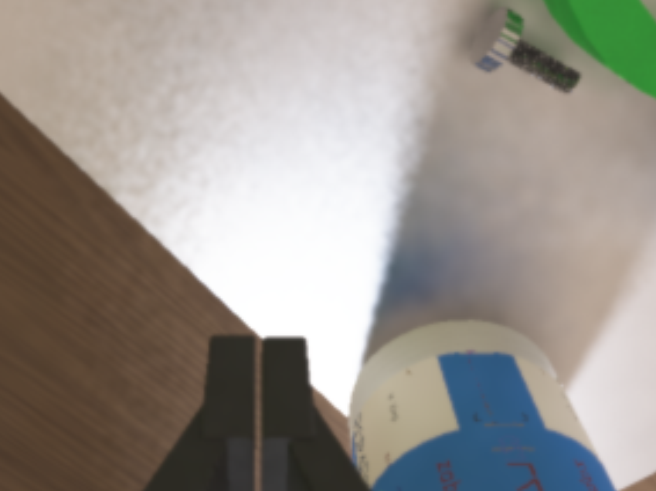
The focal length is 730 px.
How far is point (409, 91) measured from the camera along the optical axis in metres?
0.184

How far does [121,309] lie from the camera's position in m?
0.211

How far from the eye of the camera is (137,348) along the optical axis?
0.218 metres

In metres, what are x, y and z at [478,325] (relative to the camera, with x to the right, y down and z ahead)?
(0.044, 0.023, 0.217)

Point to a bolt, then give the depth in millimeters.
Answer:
(506,47), 166 millimeters

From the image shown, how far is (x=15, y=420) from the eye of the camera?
0.752ft

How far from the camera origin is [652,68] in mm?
160

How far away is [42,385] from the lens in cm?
22.3

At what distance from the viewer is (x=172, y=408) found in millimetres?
230

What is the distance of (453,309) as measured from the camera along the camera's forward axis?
217mm
